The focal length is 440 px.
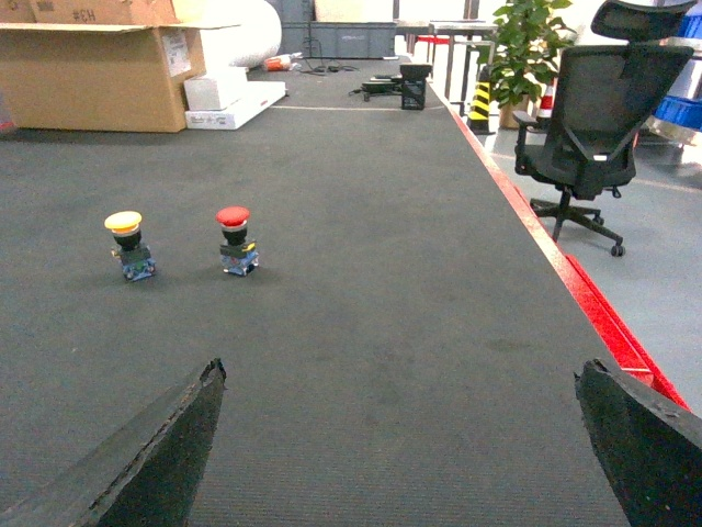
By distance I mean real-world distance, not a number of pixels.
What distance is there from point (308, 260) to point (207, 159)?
1.706 feet

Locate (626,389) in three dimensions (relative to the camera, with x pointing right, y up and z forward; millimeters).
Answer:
(54, -24, 89)

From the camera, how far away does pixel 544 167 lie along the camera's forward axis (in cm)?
210.5

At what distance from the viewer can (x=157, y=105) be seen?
1117 mm

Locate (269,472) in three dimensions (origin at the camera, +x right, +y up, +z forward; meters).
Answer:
(-0.065, -0.146, 0.321)

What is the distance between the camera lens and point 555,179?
6.837 feet

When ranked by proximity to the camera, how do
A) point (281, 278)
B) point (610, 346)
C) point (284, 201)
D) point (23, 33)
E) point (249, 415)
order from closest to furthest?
1. point (249, 415)
2. point (610, 346)
3. point (281, 278)
4. point (284, 201)
5. point (23, 33)

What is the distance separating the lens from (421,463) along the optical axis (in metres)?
0.328

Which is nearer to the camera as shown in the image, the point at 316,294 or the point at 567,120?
the point at 316,294

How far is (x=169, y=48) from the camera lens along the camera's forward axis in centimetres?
108.5

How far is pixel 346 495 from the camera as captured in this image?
308mm

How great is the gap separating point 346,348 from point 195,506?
0.187 m

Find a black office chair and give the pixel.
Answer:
(598, 110)

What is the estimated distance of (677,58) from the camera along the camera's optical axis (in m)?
1.736

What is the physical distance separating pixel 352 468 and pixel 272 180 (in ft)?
2.128

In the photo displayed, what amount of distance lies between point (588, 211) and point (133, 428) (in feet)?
9.110

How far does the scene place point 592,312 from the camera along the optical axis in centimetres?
49.9

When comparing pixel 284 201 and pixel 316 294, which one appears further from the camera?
pixel 284 201
